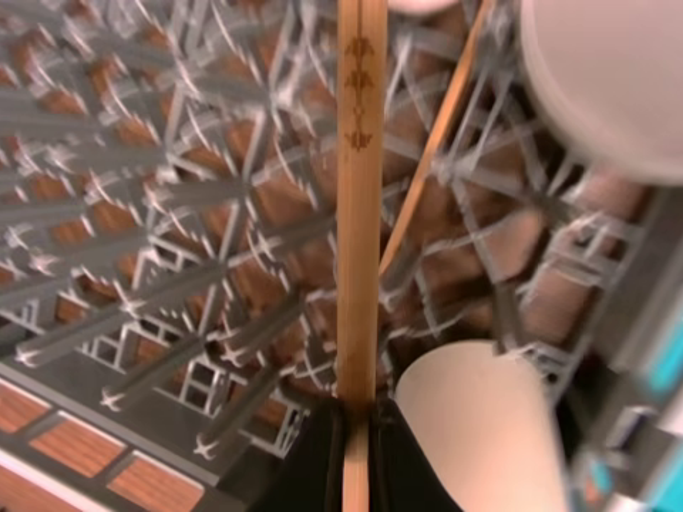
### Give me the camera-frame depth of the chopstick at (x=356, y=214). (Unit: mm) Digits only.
78

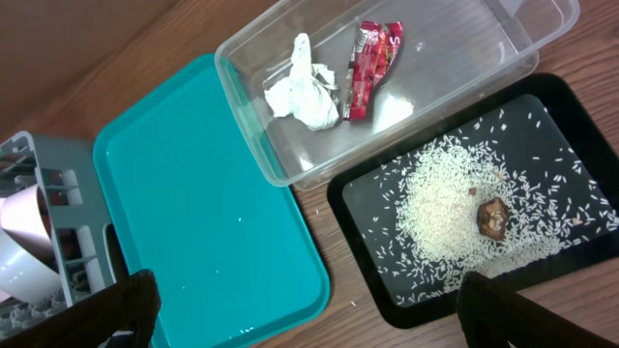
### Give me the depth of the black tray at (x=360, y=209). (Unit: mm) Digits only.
398

